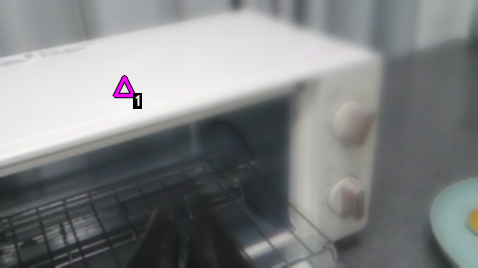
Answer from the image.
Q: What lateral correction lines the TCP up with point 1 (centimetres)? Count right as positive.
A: -4.1
